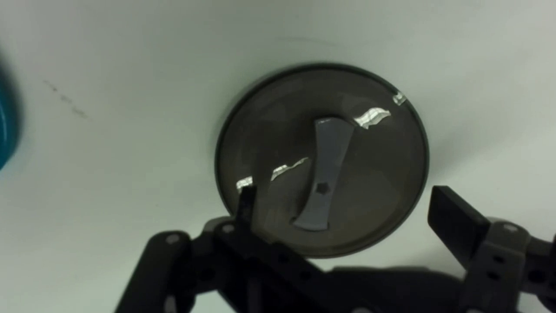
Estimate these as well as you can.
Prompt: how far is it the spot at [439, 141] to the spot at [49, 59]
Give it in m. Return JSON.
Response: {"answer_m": 0.200}

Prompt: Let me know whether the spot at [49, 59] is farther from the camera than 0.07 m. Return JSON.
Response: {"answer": true}

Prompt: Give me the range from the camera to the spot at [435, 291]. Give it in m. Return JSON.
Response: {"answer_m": 0.087}

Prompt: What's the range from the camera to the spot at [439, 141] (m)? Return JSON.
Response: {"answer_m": 0.169}

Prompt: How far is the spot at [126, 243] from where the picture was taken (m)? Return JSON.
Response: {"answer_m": 0.200}

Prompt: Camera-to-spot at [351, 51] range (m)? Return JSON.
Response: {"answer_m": 0.151}

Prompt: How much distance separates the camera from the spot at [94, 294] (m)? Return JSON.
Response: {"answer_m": 0.218}

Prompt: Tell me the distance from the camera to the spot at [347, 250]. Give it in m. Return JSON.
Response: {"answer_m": 0.191}

